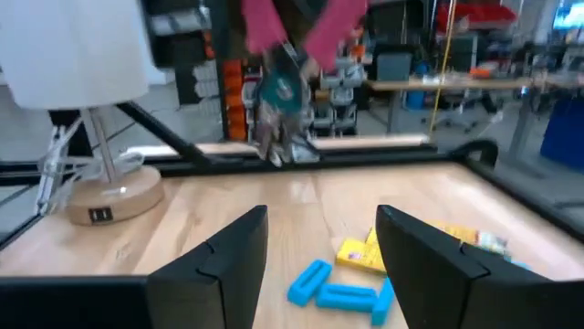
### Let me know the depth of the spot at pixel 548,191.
around 2203 millimetres

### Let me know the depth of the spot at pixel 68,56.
around 328 millimetres

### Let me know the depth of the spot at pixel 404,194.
around 485 millimetres

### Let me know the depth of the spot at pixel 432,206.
around 451 millimetres

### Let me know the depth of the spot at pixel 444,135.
around 3194 millimetres

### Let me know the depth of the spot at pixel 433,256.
around 70 millimetres

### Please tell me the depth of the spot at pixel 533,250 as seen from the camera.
around 352 millimetres

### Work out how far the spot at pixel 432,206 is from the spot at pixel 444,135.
around 3121 millimetres

